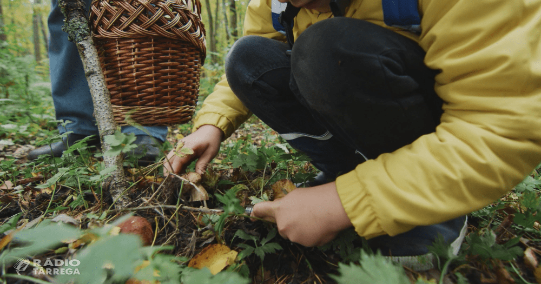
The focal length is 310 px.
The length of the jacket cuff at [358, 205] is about 88 millimetres.
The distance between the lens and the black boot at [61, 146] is 879 millimetres.
